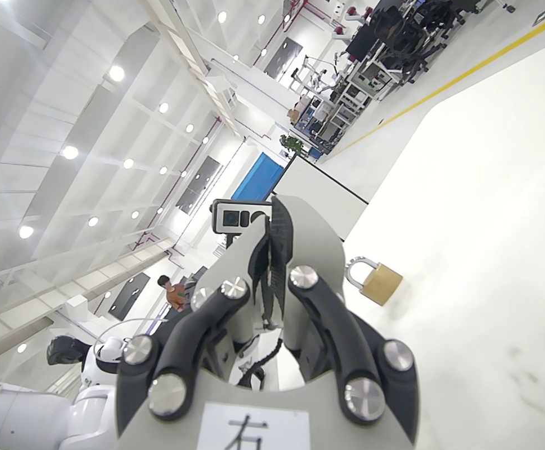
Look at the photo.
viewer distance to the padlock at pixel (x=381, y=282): 35.4 cm
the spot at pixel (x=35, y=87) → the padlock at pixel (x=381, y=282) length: 433.5 cm
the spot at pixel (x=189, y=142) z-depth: 661.2 cm
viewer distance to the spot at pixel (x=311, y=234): 11.1 cm
